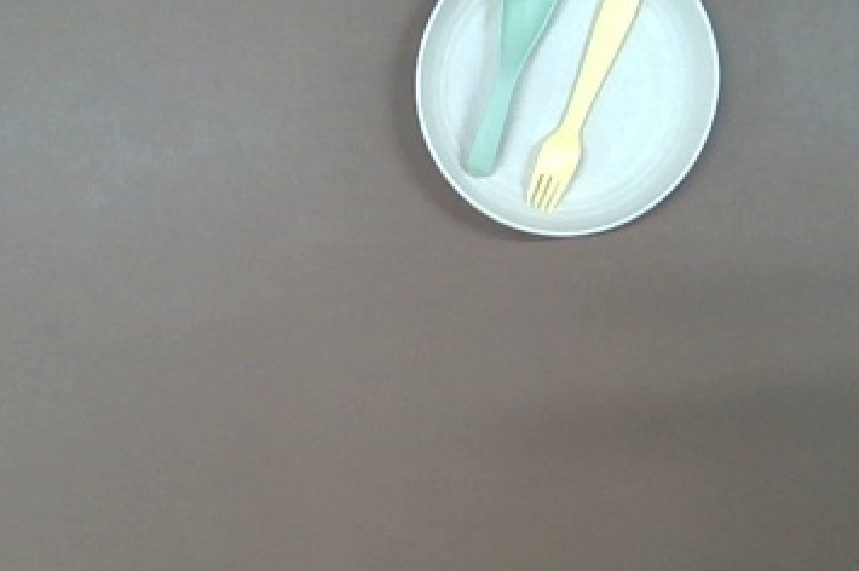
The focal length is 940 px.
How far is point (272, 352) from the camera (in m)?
0.669
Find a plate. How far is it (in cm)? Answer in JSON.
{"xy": [647, 127], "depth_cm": 63.9}
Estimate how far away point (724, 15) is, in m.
0.629
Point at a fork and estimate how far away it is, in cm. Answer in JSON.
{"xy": [555, 163], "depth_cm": 63.7}
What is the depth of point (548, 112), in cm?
63.9
